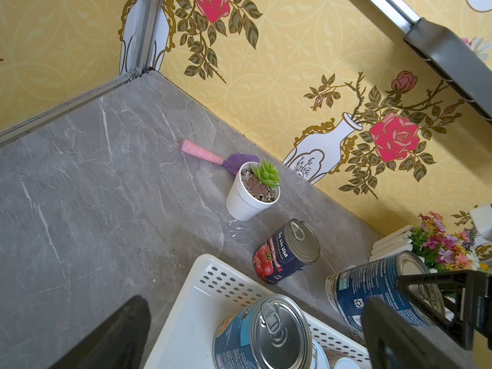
the dark-labelled can near (262, 337) left-right relation to gripper ... right
lateral correction for the dark can near (289, 251) ... right
fingers to the dark can near (289, 251) forward along the tool axis ... 204 mm
side offset from the jaws to the white pot near (244, 205) ... left 13 mm
the white pot near (244, 205) forward distance from tips along the approach axis ... 295 mm
